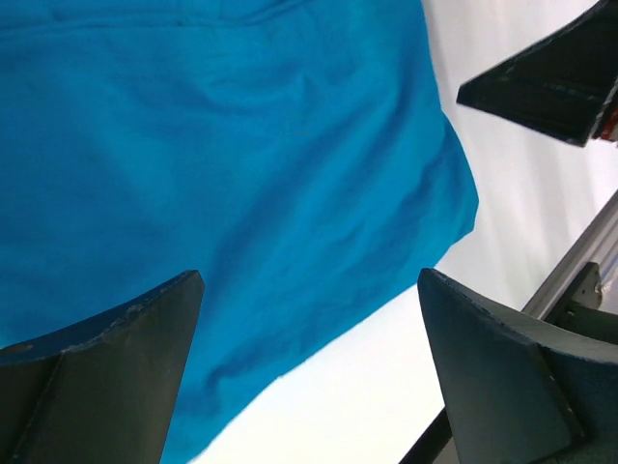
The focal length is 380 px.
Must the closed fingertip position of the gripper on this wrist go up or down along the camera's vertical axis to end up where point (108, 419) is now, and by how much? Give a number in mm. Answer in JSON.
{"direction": "down", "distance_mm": 24}

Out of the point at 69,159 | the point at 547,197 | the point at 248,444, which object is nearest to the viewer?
the point at 69,159

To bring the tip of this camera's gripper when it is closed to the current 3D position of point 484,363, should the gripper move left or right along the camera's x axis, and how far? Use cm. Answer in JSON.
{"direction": "right", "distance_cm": 4.5}

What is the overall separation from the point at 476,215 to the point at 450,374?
0.258 metres

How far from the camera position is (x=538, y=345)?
0.075m

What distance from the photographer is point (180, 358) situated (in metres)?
0.127

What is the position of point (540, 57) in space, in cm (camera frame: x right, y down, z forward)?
(13.0, -9.8, 21.2)

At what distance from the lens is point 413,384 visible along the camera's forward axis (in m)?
0.317

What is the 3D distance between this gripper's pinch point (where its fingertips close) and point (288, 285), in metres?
0.087

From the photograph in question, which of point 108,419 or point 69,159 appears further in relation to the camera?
point 69,159

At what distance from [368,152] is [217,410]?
180 mm

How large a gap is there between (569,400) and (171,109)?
180 mm

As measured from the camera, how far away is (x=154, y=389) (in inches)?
4.19

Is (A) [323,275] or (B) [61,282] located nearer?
(B) [61,282]

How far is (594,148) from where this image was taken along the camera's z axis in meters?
0.474

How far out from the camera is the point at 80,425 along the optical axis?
73 mm

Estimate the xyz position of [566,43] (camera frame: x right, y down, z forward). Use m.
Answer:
(0.138, -0.101, 0.203)

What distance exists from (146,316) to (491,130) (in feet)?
1.115

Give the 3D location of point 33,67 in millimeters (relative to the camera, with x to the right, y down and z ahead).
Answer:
(-105, -61, 141)

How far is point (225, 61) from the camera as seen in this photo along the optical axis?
18.9 cm

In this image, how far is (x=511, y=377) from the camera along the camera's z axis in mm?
81

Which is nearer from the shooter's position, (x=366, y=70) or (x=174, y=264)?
(x=174, y=264)

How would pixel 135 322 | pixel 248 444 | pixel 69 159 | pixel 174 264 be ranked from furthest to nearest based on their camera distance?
1. pixel 248 444
2. pixel 174 264
3. pixel 69 159
4. pixel 135 322

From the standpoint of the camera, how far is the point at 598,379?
5.7 centimetres

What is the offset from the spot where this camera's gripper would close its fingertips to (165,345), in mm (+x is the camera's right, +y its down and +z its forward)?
(-43, 17, -35)

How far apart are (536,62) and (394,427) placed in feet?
0.925

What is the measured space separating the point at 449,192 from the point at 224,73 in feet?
0.657
